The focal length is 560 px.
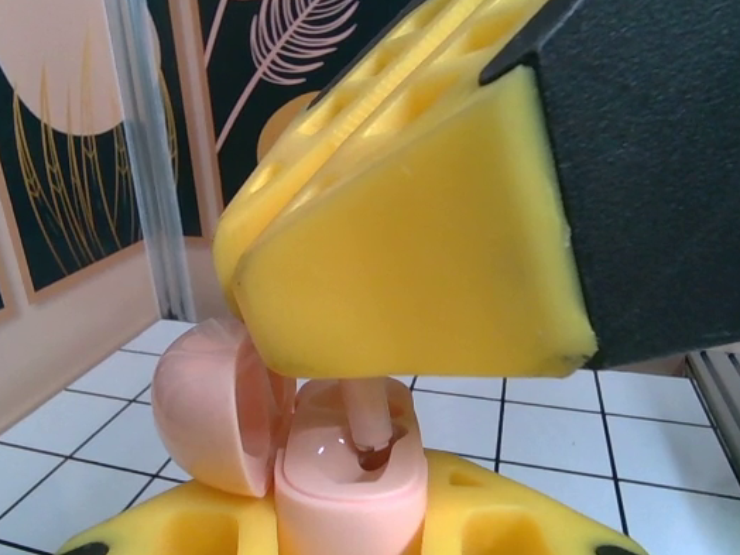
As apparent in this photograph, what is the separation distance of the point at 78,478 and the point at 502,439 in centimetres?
40.3

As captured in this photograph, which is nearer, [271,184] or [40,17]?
[271,184]

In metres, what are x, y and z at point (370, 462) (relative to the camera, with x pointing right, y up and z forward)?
(0.000, -0.024, 0.074)

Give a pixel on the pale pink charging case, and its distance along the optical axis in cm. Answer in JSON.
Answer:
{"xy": [346, 502], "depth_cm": 6.5}

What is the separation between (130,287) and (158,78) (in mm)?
299

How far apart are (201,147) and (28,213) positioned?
0.251 m

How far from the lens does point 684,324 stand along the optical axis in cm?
6.7

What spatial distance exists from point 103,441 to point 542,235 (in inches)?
23.65

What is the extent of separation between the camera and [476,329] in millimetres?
61

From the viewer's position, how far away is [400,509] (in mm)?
66

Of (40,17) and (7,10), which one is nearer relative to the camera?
(7,10)

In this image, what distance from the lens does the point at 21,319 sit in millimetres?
619

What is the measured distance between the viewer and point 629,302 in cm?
6.2

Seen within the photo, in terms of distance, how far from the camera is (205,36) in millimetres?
725

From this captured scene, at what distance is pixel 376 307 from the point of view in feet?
0.204

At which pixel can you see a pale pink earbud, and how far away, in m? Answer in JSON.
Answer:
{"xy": [369, 427], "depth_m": 0.075}

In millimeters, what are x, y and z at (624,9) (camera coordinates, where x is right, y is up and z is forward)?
(24, 25, 54)

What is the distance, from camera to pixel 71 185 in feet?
2.228

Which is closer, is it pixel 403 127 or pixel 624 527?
pixel 403 127
